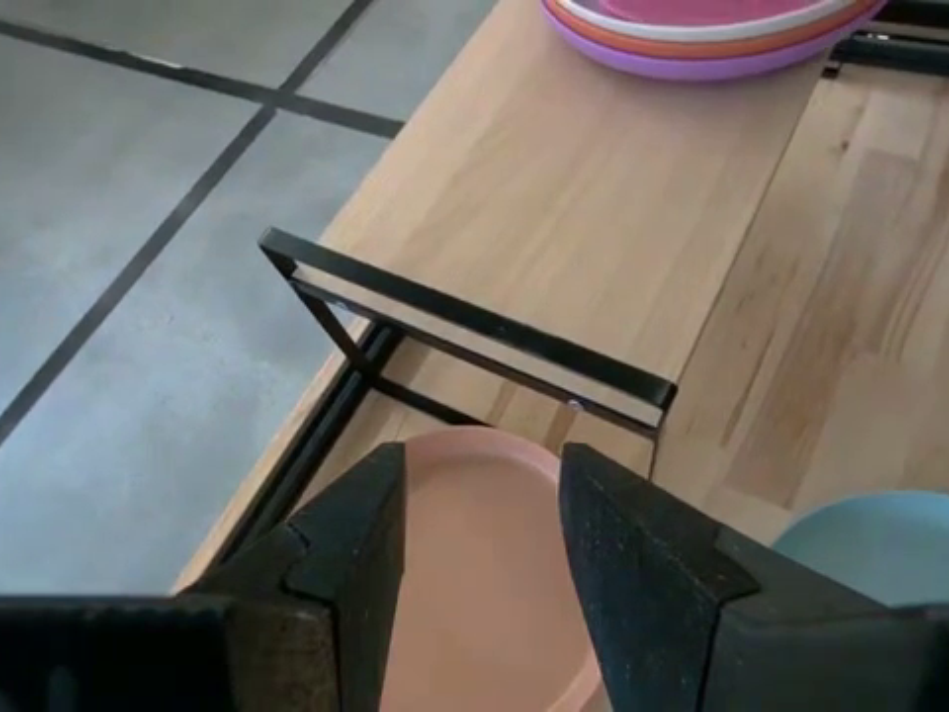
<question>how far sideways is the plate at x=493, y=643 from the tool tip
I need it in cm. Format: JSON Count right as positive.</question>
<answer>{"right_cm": 2.4}</answer>
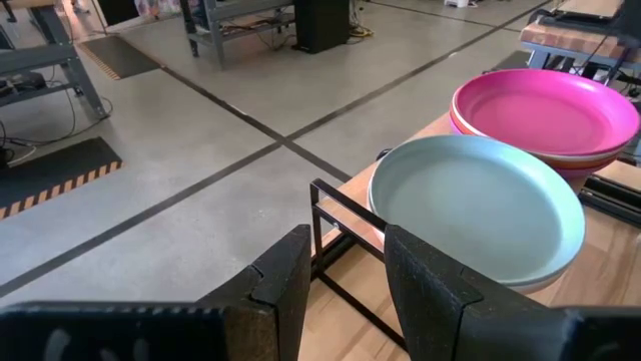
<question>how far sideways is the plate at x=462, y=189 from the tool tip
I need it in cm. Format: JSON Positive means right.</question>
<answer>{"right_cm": 13.2}</answer>
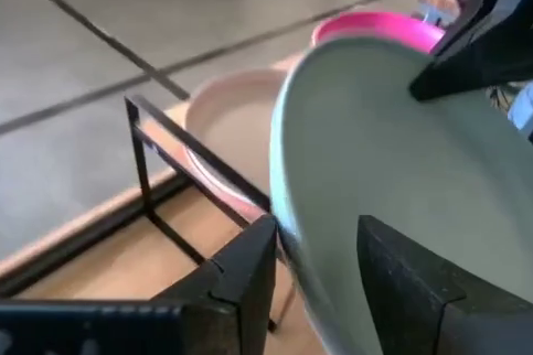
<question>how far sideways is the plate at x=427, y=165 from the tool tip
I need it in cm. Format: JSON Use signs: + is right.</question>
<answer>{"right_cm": 6.2}</answer>
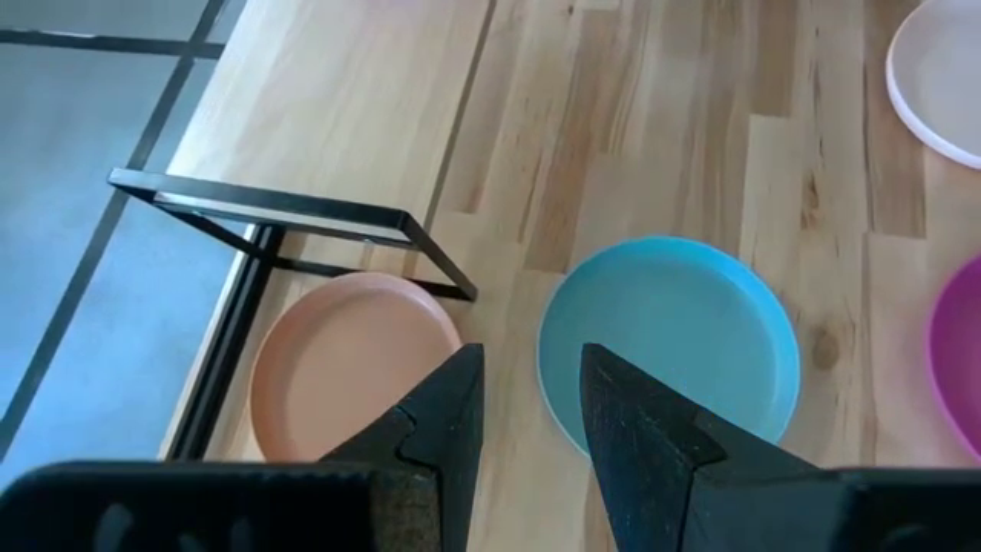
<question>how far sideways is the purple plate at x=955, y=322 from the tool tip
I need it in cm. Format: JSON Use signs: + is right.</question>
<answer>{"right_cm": 31.5}</answer>
